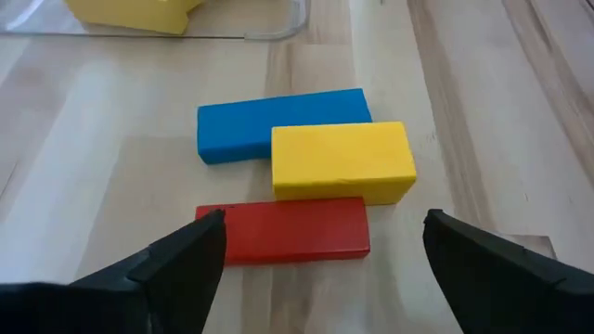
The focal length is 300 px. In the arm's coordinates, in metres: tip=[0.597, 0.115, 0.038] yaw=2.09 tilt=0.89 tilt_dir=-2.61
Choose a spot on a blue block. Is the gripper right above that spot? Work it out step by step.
Blue block: pixel (236, 124)
Going straight down, the gripper lands at: (324, 241)
Error right in the image ≈ -0.042 m
Error up in the image ≈ 0.059 m
Image right, in the arm's axes = (cos(yaw), sin(yaw)) = (cos(2.09), sin(2.09)) = (-0.496, 0.868)
Image up, in the arm's axes = (-sin(yaw), cos(yaw)) = (-0.868, -0.496)
Move = error right × image right + error up × image up = -0.042 × (-0.496, 0.868) + 0.059 × (-0.868, -0.496) = (-0.030, -0.066) m
New position = tip + move = (0.597, 0.115) + (-0.030, -0.066) = (0.567, 0.049) m
Length of the move = √((-0.030)² + (-0.066)²) = 0.072 m
Lined up (within 0.02 m)? 0.072 ≥ 0.02, so no
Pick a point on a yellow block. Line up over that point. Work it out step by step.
Yellow block: pixel (343, 160)
Going straight down, the gripper lands at: (324, 241)
Error right in the image ≈ 0.009 m
Error up in the image ≈ 0.030 m
Image right, in the arm's axes = (cos(yaw), sin(yaw)) = (cos(2.09), sin(2.09)) = (-0.496, 0.868)
Image up, in the arm's axes = (-sin(yaw), cos(yaw)) = (-0.868, -0.496)
Move = error right × image right + error up × image up = 0.009 × (-0.496, 0.868) + 0.030 × (-0.868, -0.496) = (-0.031, -0.007) m
New position = tip + move = (0.597, 0.115) + (-0.031, -0.007) = (0.566, 0.108) m
Length of the move = √((-0.031)² + (-0.007)²) = 0.032 m
Lined up before moving (within 0.02 m)? 0.032 ≥ 0.02, so no
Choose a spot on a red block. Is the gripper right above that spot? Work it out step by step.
Red block: pixel (288, 231)
Going straight down, the gripper lands at: (324, 241)
Error right in the image ≈ -0.015 m
Error up in the image ≈ 0.004 m
Image right, in the arm's axes = (cos(yaw), sin(yaw)) = (cos(2.09), sin(2.09)) = (-0.496, 0.868)
Image up, in the arm's axes = (-sin(yaw), cos(yaw)) = (-0.868, -0.496)
Move = error right × image right + error up × image up = -0.015 × (-0.496, 0.868) + 0.004 × (-0.868, -0.496) = (0.004, -0.015) m
New position = tip + move = (0.597, 0.115) + (0.004, -0.015) = (0.601, 0.100) m
Length of the move = √(0.004² + (-0.015)²) = 0.016 m
Lined up (within 0.02 m)? 0.016 < 0.02, so yes
